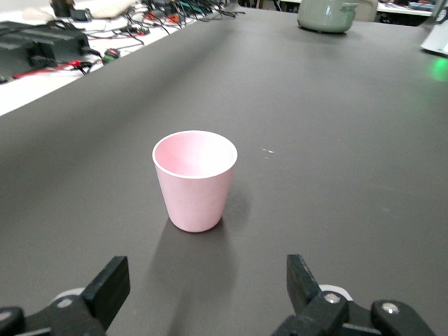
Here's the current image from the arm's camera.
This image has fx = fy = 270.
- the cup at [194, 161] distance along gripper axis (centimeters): 12.9
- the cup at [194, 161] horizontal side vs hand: left
